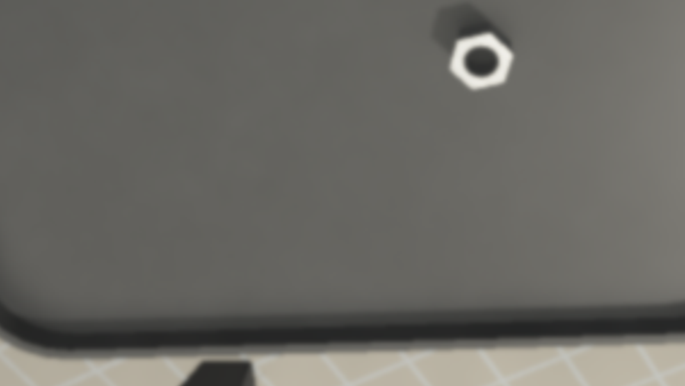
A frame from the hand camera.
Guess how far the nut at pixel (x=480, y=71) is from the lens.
It's 9.9 inches away.
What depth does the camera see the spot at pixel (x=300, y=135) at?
It's about 10.7 inches away.
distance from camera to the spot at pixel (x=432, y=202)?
The spot at pixel (x=432, y=202) sits about 11.0 inches away.
